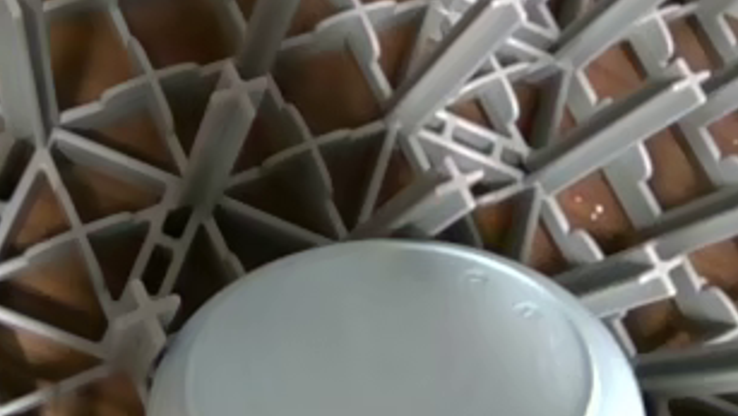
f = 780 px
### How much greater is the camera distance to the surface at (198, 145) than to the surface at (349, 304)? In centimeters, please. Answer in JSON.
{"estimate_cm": 2.9}

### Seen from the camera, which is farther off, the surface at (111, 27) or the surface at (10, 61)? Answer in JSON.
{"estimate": "surface at (111, 27)"}

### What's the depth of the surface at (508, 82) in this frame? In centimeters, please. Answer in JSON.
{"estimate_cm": 27.5}

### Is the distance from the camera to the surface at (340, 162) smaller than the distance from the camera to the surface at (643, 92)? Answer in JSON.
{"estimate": false}

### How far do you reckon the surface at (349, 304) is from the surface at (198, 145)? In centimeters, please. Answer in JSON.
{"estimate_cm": 5.8}

